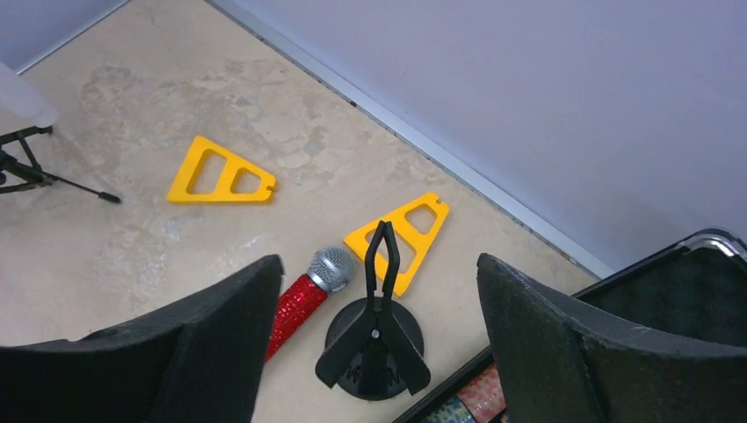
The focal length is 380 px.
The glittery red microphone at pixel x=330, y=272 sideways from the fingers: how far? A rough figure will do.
2 in to the left
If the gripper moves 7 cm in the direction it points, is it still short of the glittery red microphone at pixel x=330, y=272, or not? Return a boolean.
true
